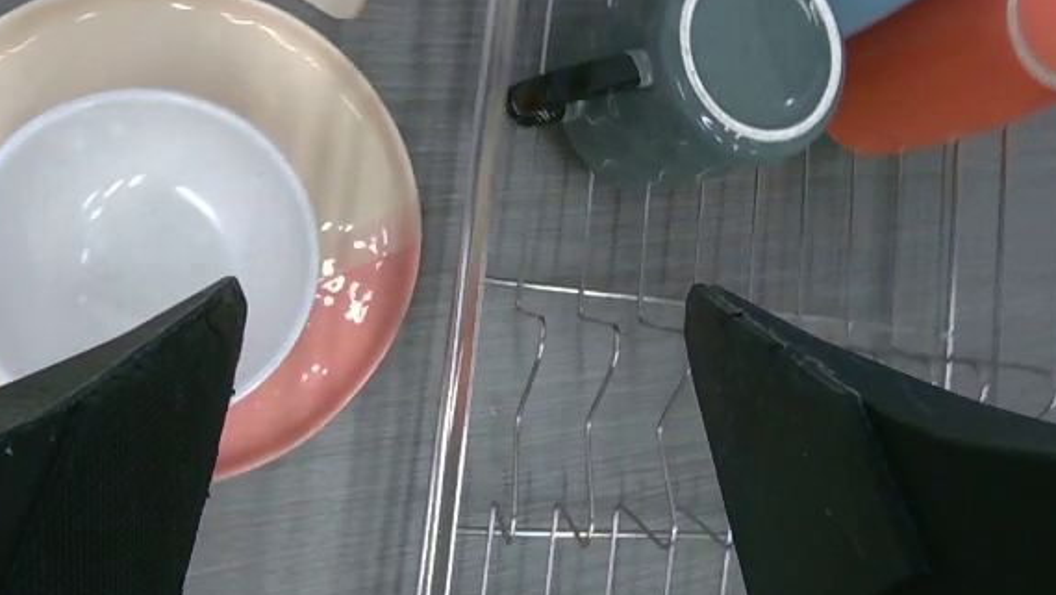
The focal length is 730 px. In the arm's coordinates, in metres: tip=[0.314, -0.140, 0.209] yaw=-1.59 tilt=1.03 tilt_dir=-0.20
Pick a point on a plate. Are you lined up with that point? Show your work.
Plate: pixel (213, 45)
Spot straight below the gripper: (360, 298)
Offset right in the picture ≈ -0.065 m
Offset up in the picture ≈ 0.107 m
Picture right, in the arm's axes = (cos(yaw), sin(yaw)) = (cos(-1.59), sin(-1.59)) = (-0.019, -1.000)
Picture up, in the arm's axes = (-sin(yaw), cos(yaw)) = (1.000, -0.019)
Move = offset right × picture right + offset up × picture up = -0.065 × (-0.019, -1.000) + 0.107 × (1.000, -0.019) = (0.108, 0.063) m
Target = tip + move = (0.314, -0.140) + (0.108, 0.063) = (0.422, -0.077) m
Length of the move = √(0.108² + 0.063²) = 0.125 m
Lined up (within 0.02 m)? 0.125 ≥ 0.02, so no
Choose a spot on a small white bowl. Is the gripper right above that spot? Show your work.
Small white bowl: pixel (126, 199)
Spot straight below the gripper: (360, 298)
Offset right in the picture ≈ -0.096 m
Offset up in the picture ≈ 0.040 m
Picture right, in the arm's axes = (cos(yaw), sin(yaw)) = (cos(-1.59), sin(-1.59)) = (-0.019, -1.000)
Picture up, in the arm's axes = (-sin(yaw), cos(yaw)) = (1.000, -0.019)
Move = offset right × picture right + offset up × picture up = -0.096 × (-0.019, -1.000) + 0.040 × (1.000, -0.019) = (0.042, 0.095) m
Target = tip + move = (0.314, -0.140) + (0.042, 0.095) = (0.356, -0.045) m
Length of the move = √(0.042² + 0.095²) = 0.104 m
Lined up (within 0.02 m)? 0.104 ≥ 0.02, so no
